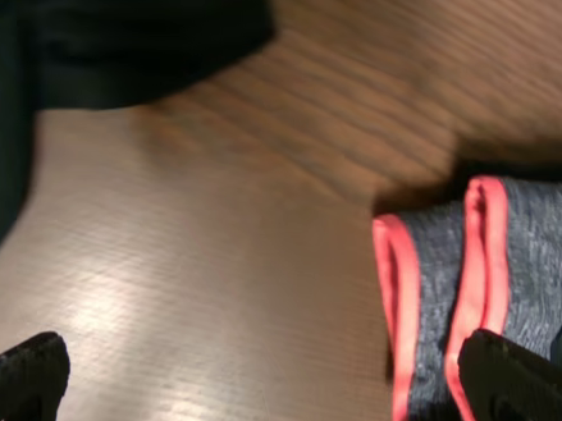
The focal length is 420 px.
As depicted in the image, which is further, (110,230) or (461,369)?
(110,230)

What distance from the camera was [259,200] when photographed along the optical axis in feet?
0.707

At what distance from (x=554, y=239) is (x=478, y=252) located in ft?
0.122

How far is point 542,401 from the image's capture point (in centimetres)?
7.1

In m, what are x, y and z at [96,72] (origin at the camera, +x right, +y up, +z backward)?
(-0.080, 0.060, -0.175)

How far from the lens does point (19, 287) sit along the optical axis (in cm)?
19.7

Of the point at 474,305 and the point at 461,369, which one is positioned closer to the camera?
the point at 461,369

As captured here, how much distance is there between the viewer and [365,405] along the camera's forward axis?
10.05 inches

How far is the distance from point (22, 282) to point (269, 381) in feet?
0.461

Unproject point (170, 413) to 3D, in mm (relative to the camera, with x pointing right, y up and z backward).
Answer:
(-61, -112, -227)

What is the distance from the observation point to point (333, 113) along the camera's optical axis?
0.216m

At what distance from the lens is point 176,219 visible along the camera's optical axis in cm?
20.8

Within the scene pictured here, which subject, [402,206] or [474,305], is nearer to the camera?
[474,305]

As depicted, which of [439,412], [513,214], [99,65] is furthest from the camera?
[439,412]

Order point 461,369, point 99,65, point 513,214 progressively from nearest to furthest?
point 461,369 → point 99,65 → point 513,214

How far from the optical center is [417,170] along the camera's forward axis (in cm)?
23.2

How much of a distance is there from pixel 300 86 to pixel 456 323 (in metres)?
0.139

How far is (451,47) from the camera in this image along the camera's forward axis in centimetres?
22.3

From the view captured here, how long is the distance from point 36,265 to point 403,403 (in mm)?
206

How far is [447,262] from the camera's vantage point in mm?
207

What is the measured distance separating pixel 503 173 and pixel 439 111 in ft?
0.184

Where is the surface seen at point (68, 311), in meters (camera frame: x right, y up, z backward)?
(-0.107, -0.051, -0.204)

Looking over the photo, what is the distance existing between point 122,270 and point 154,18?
0.393 ft
